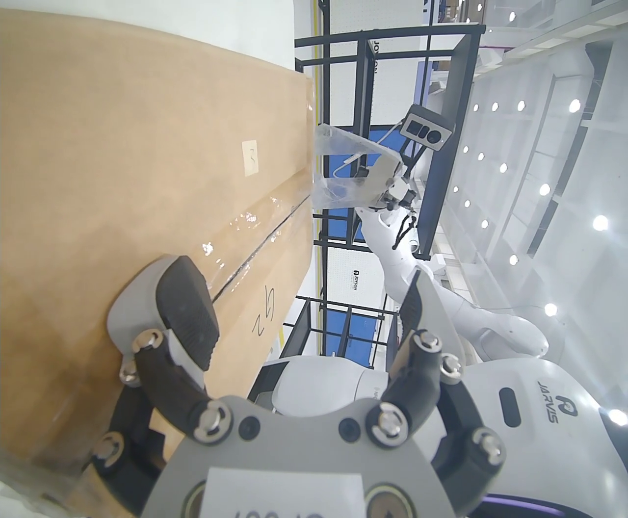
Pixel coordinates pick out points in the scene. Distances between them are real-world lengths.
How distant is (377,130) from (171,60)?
10.175ft

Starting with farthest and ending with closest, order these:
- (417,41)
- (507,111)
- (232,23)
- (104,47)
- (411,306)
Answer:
(507,111)
(417,41)
(232,23)
(411,306)
(104,47)

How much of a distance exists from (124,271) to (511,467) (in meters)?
0.514

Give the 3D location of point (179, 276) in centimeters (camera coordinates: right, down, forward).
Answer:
(-4.8, 0.5, 9.3)

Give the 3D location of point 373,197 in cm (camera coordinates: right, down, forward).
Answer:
(10.5, -9.5, 33.7)

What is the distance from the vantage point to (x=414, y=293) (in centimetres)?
10.7

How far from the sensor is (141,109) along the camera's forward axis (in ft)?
0.262

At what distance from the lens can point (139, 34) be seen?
0.073m

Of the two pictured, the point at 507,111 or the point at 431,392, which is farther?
the point at 507,111

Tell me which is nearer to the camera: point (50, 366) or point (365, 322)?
point (50, 366)

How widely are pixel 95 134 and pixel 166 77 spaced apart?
39 mm

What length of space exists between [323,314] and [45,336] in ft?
12.628

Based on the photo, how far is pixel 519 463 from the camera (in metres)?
0.294

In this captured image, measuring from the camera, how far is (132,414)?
0.068 meters

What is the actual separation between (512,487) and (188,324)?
0.492 m

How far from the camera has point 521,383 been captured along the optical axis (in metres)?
0.366

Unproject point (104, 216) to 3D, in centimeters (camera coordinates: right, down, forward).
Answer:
(-6.5, -1.5, 7.5)

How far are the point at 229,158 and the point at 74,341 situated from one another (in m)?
0.112

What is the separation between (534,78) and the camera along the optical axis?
11.833ft

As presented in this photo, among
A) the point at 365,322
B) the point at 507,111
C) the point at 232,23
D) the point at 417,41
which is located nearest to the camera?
the point at 232,23

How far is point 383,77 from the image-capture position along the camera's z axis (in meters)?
2.396

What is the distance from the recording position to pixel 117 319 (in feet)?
0.255

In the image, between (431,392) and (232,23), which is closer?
(431,392)
